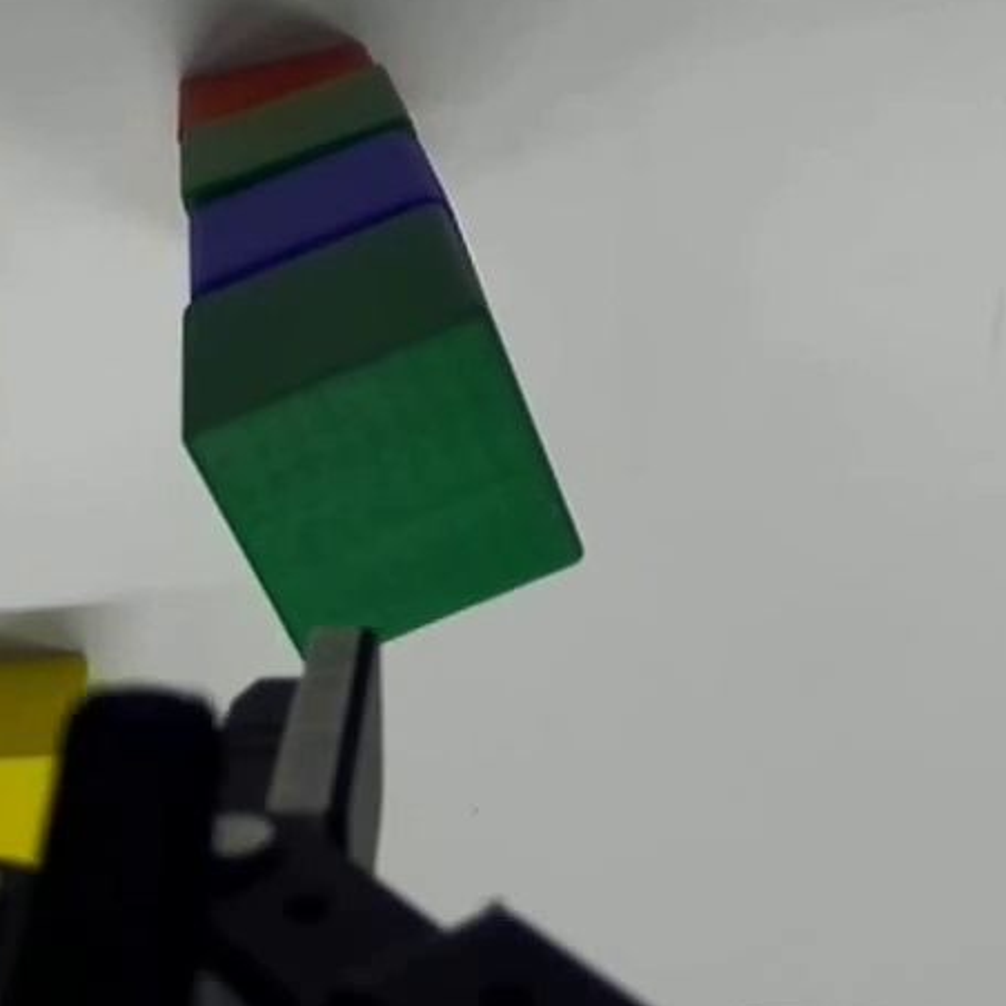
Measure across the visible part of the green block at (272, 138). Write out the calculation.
Actual size: about 4.8 cm
Edges: (183, 172), (395, 92)
Size in pixels = sqrt((395 - 183)^2 + (172 - 92)^2) = 227 px
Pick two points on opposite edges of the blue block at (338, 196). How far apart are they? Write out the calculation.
Actual size: about 4.7 cm
Edges: (192, 252), (427, 163)
Size in pixels = sqrt((427 - 192)^2 + (252 - 163)^2) = 251 px
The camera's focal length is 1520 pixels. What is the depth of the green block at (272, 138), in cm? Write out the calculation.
Distance from the camera = focal length * actual size / size in pixels = 1520 * 4.8 / 227 = 32.1 cm
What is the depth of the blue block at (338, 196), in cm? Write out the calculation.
Distance from the camera = focal length * actual size / size in pixels = 1520 * 4.7 / 251 = 28.5 cm
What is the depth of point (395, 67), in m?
0.406
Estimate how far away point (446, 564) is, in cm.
24.3
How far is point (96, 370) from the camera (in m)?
0.432
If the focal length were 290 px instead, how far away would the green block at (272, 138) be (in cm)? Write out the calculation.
Distance from the camera = focal length * actual size / size in pixels = 290 * 4.8 / 227 = 6.1 cm
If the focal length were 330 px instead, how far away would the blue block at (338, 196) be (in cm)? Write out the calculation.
Distance from the camera = focal length * actual size / size in pixels = 330 * 4.7 / 251 = 6.2 cm
